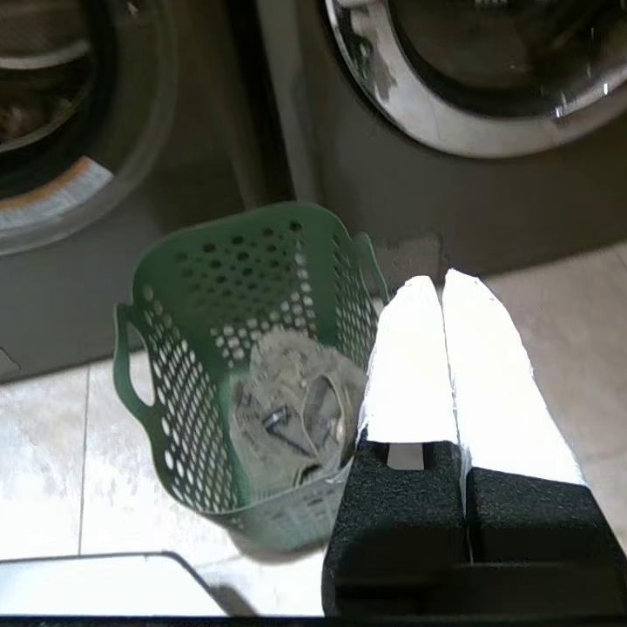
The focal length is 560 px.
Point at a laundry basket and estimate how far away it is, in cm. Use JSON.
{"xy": [253, 273], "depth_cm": 83.2}
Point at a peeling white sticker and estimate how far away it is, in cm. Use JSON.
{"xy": [48, 201], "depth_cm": 74.2}
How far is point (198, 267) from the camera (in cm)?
78.3
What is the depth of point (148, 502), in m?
0.834
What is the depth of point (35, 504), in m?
0.834
